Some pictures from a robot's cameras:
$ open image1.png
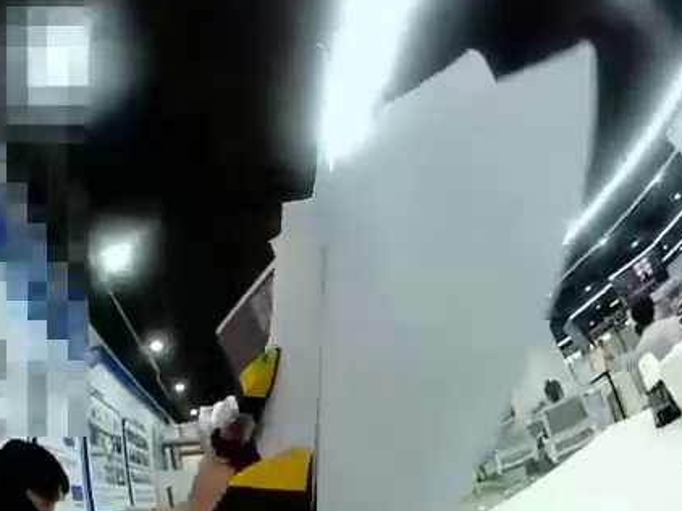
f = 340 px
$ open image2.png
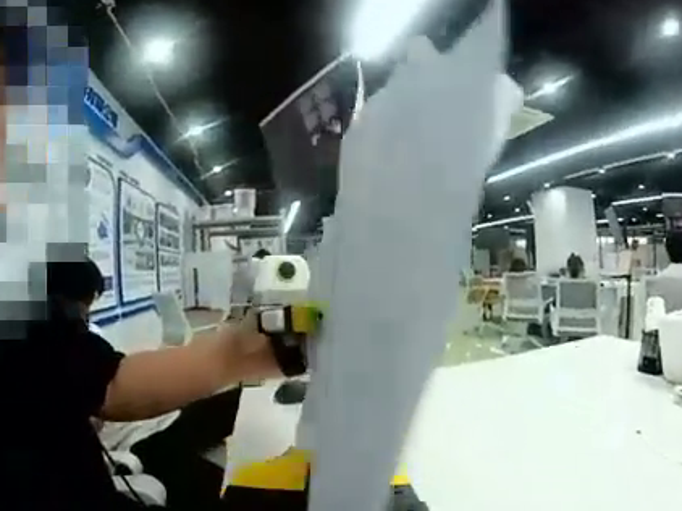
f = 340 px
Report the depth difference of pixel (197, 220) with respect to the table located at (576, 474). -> Roughly 460 cm
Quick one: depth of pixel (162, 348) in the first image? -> Roughly 356 cm
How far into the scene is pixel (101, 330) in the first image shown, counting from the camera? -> Roughly 288 cm
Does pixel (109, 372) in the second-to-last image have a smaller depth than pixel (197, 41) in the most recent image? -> Nope
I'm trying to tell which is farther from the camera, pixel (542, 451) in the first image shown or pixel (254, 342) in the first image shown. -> Pixel (542, 451) in the first image shown
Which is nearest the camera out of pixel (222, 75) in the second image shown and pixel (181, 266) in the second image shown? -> Pixel (222, 75) in the second image shown
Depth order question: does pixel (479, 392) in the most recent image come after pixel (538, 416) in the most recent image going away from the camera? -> Yep
